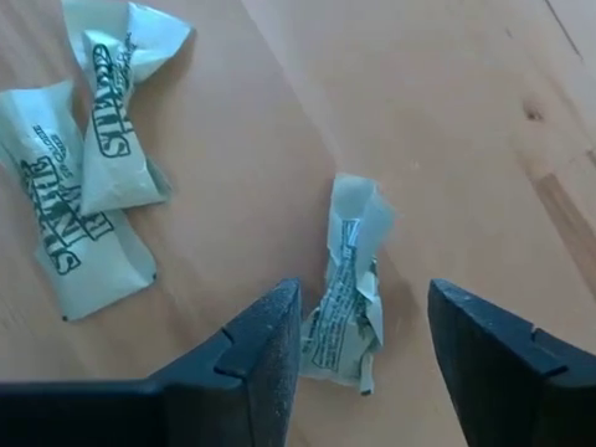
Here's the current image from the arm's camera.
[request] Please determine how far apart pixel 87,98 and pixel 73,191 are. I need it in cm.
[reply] 2.7 cm
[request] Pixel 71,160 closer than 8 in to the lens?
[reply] yes
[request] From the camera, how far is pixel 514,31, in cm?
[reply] 10.5 cm
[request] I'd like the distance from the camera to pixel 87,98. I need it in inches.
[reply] 4.6 in
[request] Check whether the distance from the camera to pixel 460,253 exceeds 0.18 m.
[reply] no
